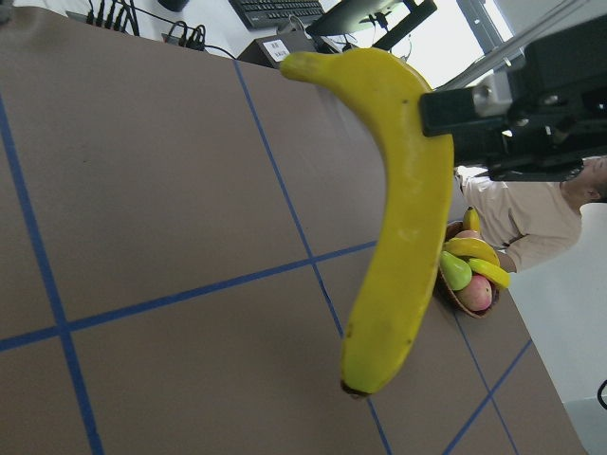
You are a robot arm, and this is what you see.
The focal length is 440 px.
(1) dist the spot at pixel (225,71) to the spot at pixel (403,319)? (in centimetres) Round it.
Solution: 65 cm
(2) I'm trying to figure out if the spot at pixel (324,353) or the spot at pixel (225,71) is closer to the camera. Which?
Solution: the spot at pixel (324,353)
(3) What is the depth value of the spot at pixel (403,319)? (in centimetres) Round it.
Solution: 24 cm
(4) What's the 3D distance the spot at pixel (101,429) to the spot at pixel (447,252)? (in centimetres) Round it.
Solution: 78 cm
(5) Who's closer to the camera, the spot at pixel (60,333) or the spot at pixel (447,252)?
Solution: the spot at pixel (60,333)
